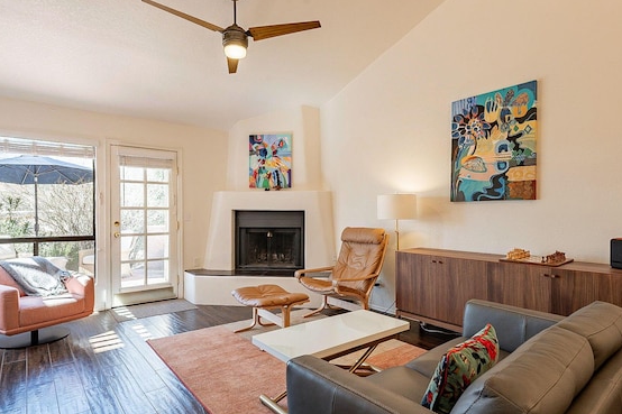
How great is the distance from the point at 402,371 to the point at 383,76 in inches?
134

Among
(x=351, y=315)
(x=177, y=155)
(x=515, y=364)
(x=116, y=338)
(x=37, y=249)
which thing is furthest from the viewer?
(x=177, y=155)

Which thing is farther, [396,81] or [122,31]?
[396,81]

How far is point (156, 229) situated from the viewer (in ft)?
16.0

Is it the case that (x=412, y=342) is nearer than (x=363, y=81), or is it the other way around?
(x=412, y=342)

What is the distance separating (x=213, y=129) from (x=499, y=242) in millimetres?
3989

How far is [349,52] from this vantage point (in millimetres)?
4002

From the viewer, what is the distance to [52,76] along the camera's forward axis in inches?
140

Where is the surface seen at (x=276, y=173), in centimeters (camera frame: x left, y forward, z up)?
(47, 504, 46)

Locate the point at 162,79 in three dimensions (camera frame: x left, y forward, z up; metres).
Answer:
(1.57, 3.90, 1.35)

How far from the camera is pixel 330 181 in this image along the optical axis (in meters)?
5.00

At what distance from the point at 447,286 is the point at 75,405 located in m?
2.84

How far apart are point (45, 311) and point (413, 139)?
385cm

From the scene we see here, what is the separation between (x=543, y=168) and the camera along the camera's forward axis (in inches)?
116

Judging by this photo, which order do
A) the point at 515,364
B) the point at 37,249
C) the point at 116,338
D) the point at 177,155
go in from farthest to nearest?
the point at 177,155 → the point at 37,249 → the point at 116,338 → the point at 515,364

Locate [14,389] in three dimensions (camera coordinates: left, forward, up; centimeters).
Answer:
(197, 241, -122)

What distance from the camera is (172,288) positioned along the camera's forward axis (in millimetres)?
4986

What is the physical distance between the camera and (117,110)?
14.5 ft

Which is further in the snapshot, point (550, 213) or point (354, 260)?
point (354, 260)

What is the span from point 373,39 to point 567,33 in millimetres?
1753

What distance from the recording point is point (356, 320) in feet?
8.79

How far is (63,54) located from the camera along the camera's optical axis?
10.7 ft

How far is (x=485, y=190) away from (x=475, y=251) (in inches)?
23.0
